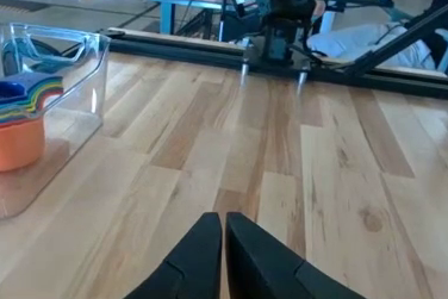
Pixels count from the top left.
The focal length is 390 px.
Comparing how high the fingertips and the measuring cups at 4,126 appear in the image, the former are lower.
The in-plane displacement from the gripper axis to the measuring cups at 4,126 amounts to 18.7 cm to the left and 3.5 cm down.
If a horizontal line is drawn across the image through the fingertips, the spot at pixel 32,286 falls below it.
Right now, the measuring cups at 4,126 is 31.9 cm from the gripper tips.
